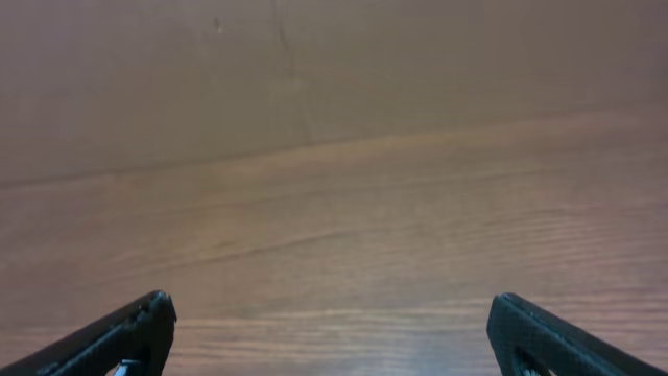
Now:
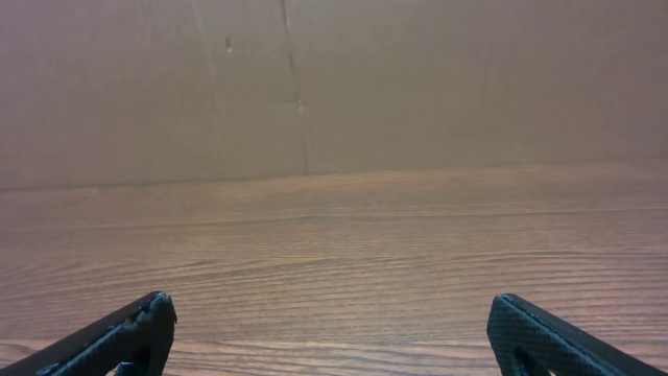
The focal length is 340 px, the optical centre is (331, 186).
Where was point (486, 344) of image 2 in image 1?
[479, 301]
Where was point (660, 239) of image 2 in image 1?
[640, 191]
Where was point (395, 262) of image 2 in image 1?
[398, 231]
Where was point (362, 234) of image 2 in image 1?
[367, 205]
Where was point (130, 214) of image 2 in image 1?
[149, 201]
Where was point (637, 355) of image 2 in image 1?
[605, 302]
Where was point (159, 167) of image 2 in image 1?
[166, 151]
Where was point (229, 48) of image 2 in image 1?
[219, 29]
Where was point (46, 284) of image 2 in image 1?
[90, 275]
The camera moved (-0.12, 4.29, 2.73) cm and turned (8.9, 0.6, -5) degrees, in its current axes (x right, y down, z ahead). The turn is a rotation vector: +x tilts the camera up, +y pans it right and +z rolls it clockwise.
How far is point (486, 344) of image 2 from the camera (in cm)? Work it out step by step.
Same point in image 1: (479, 301)
Lens distortion: small
Corrected for the turn = (479, 301) rotated by (-8.9, -0.6, 5) degrees = (472, 377)
Parallax in y = 377 - 344 = 33 px
Pixels from centre = 377 - 186 = 191 px
Depth = (focal length × move down - pixels from centre × move ahead) / parallax = (340 × 4.29 - 191 × 2.73) / 33 = (1458.6 - 521.43) / 33 = 937.17 / 33 = 28.4 cm
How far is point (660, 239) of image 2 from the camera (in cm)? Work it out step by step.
Same point in image 1: (640, 191)
Lens distortion: small
Corrected for the turn = (640, 191) rotated by (-8.9, -0.6, 5) degrees = (636, 271)
Parallax in y = 271 - 239 = 32 px
Pixels from centre = 271 - 186 = 85 px
Depth = (focal length × move down - pixels from centre × move ahead) / parallax = (340 × 4.29 - 85 × 2.73) / 32 = (1458.6 - 232.05) / 32 = 1226.55 / 32 = 38.3 cm
